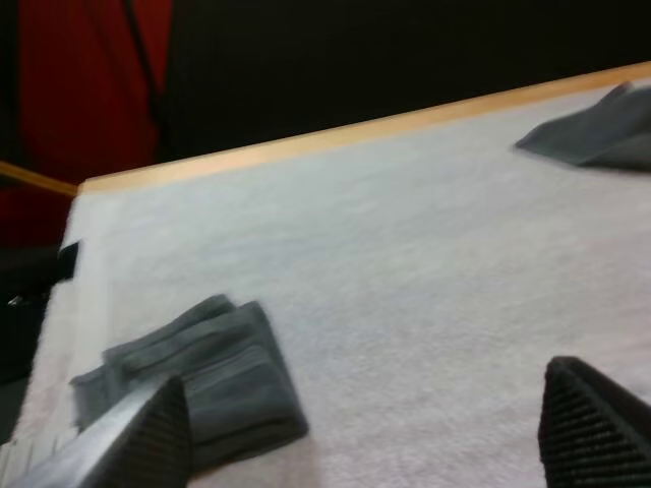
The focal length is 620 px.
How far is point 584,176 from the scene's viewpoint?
0.731 metres

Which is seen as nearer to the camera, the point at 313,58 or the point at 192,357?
the point at 192,357

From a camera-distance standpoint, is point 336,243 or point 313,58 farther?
point 313,58

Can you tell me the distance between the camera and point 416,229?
0.694m

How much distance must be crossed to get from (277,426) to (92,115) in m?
0.916

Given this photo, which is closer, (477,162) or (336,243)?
(336,243)

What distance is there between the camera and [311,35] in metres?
1.205

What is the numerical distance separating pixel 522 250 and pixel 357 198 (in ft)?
0.695

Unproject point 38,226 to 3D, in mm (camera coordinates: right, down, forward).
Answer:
(-590, -57, 1227)

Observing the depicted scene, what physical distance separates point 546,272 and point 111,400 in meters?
0.417

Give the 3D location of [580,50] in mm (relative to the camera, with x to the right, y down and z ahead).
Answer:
(445, -378, 1151)

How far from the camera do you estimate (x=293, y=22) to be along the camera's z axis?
1.199 metres

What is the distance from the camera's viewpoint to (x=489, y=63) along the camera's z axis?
3.859ft

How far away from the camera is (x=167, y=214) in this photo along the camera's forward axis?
783mm

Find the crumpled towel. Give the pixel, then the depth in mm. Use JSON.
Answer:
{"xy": [600, 137], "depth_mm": 756}

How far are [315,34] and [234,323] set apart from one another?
0.814 meters

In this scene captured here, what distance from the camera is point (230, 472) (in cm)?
48.5

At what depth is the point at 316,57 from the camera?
1.219 meters
